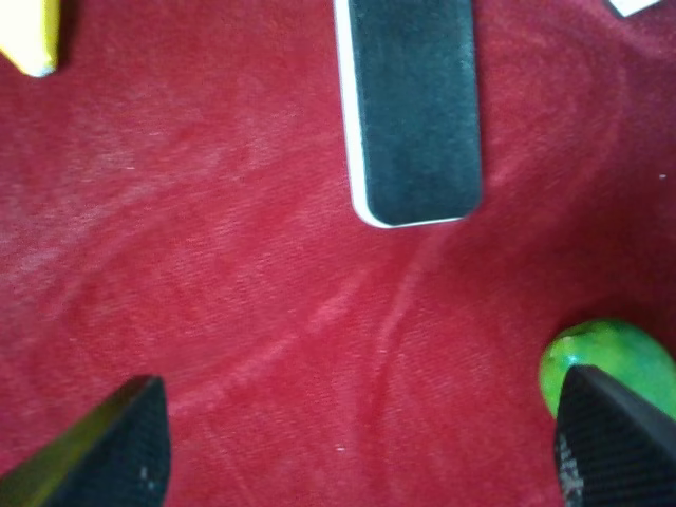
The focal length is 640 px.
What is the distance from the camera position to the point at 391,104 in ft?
0.962

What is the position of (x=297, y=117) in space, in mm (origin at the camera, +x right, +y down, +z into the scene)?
(-20, -65, 319)

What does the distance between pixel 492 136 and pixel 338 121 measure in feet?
0.262

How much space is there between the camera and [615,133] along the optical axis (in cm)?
33.8

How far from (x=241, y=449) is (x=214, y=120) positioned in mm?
172

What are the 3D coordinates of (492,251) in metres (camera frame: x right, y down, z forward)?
(0.082, 0.001, 0.342)

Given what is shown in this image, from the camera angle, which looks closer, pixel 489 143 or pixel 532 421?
pixel 489 143

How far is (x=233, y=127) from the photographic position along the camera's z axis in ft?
1.039

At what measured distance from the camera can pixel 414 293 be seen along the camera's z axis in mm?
340

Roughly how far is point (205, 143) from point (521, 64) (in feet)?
0.535

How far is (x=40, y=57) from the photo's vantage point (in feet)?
0.950

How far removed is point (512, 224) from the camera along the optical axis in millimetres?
340

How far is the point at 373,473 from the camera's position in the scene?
35.5 centimetres

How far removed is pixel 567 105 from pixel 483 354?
0.138 meters

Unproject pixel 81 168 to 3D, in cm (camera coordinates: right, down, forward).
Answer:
(-12.3, -3.9, 31.3)

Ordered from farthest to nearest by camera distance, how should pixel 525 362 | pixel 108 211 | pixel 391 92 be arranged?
pixel 525 362 > pixel 108 211 > pixel 391 92

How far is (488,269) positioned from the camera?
0.343 meters

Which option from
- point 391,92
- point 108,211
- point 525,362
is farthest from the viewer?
point 525,362

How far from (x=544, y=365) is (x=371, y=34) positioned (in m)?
0.185

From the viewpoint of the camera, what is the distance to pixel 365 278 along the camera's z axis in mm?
336

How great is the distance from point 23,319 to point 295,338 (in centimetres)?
13.4

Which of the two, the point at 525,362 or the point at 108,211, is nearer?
the point at 108,211
